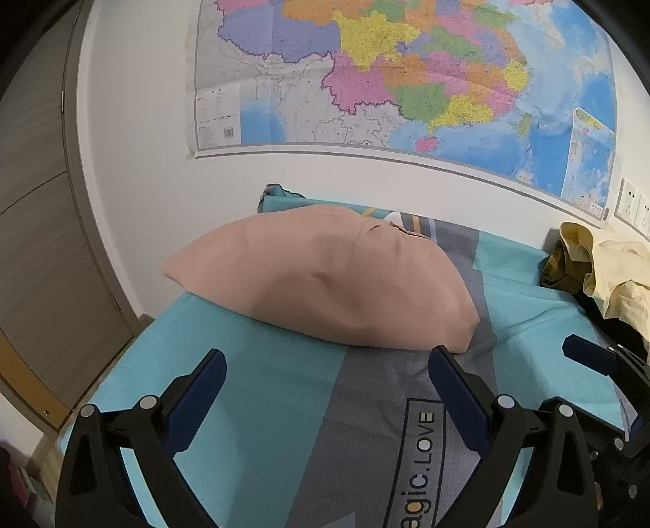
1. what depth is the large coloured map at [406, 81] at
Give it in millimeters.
Around 292 mm.
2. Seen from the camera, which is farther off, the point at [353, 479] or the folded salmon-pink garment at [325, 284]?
The more distant is the folded salmon-pink garment at [325, 284].
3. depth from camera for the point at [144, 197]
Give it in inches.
About 24.7 in from the camera.
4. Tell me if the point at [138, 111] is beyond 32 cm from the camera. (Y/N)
Y
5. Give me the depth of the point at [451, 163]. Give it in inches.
Its depth is about 13.6 in.
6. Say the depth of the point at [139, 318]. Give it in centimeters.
It's about 110.9 cm away.
